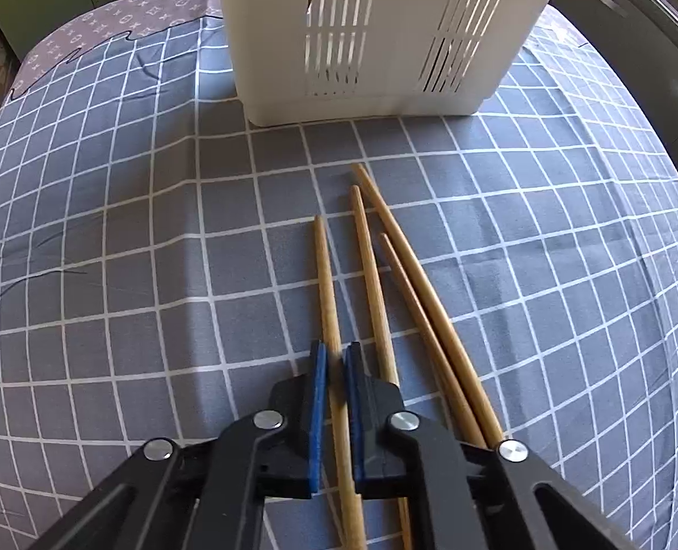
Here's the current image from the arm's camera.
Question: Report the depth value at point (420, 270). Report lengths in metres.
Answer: 0.139 m

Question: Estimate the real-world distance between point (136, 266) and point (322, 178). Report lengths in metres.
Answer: 0.092 m

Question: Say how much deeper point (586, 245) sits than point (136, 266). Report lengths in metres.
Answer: 0.025 m

